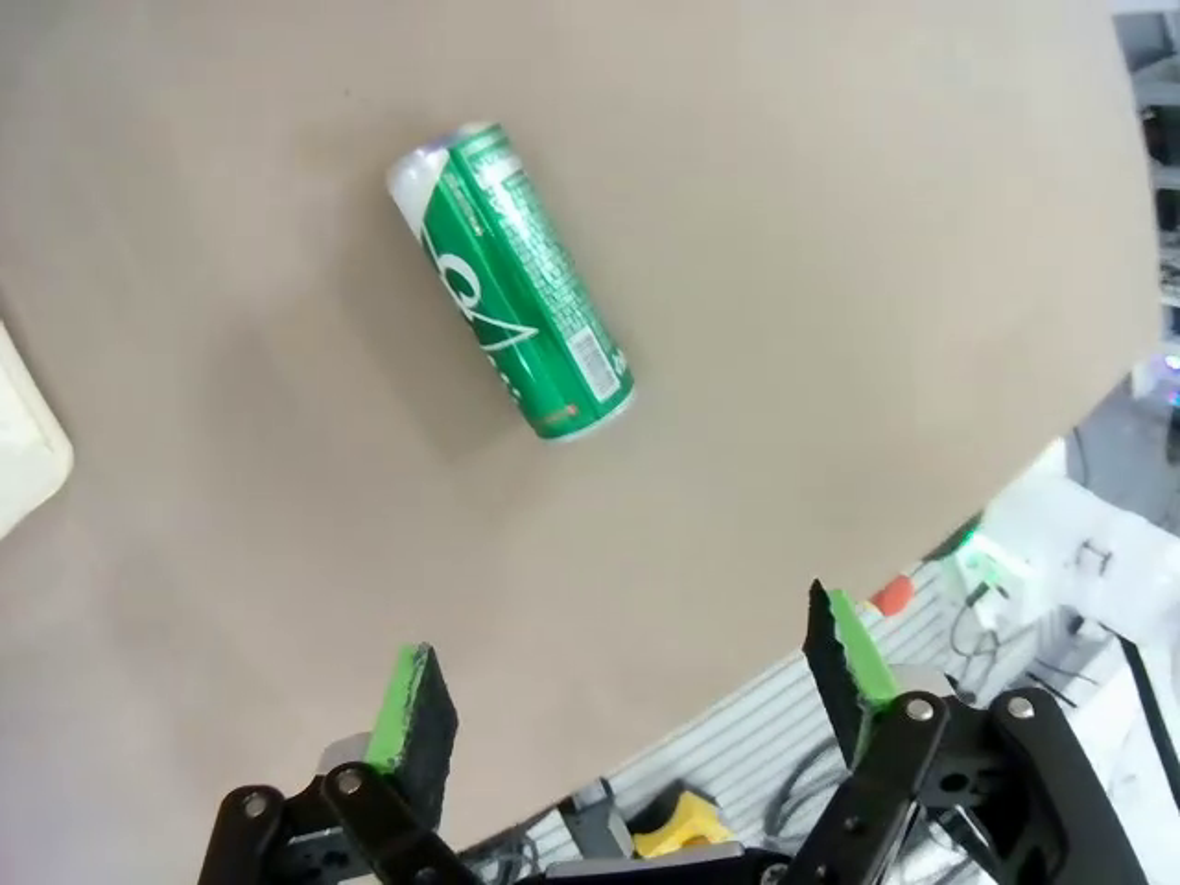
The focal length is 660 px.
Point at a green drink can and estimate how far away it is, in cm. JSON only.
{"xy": [465, 194], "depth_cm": 23.8}
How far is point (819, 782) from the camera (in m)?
0.73
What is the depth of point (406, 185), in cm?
23.9
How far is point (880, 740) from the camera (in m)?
0.09
